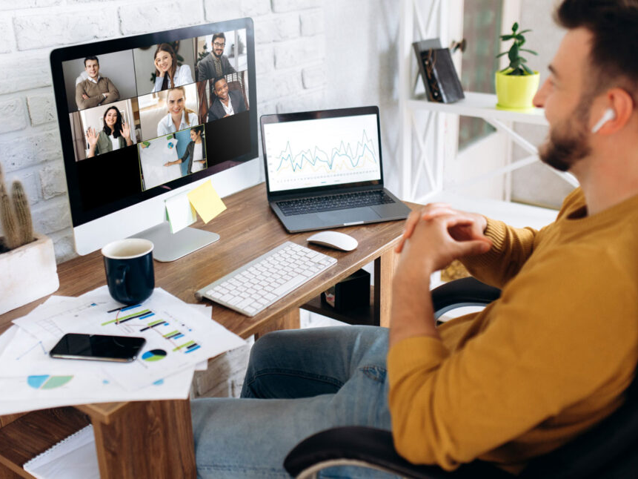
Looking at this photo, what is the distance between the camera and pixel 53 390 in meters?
1.01

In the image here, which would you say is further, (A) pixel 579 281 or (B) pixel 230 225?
(B) pixel 230 225

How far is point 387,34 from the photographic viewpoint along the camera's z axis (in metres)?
2.36

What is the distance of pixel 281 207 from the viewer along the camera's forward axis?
1.72 metres

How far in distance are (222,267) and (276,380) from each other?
0.27 meters

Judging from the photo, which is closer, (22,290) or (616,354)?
(616,354)

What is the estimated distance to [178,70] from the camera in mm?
1425

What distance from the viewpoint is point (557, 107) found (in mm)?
967

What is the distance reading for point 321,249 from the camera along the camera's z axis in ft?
4.93

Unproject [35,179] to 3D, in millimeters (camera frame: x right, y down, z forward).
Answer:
(-616, -131, 1460)

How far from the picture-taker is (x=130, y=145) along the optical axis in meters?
1.38

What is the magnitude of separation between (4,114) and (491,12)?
267 cm

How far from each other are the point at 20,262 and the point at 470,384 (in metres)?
0.86

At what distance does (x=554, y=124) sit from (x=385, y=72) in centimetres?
149

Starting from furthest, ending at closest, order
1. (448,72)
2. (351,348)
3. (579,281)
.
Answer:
(448,72), (351,348), (579,281)

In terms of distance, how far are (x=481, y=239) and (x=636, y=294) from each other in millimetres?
376

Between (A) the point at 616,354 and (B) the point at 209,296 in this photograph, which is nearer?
(A) the point at 616,354

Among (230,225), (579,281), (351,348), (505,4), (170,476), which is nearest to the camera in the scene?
(579,281)

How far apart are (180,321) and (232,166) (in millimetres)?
545

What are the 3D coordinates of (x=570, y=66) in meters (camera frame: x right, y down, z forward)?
(0.35, -0.24, 0.94)

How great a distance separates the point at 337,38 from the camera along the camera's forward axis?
2.14 metres

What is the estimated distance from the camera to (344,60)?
86.3 inches

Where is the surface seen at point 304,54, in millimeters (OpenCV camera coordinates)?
(-45, -557, 2026)
